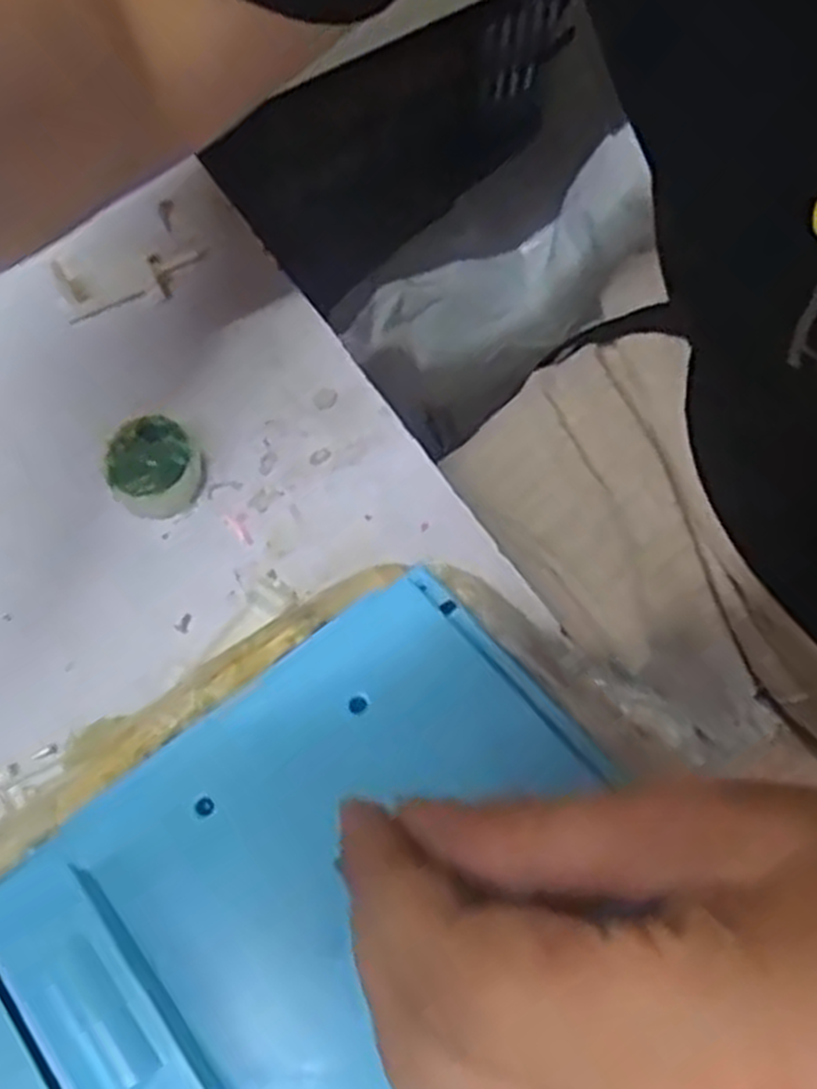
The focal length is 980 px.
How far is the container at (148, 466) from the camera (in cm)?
34.2
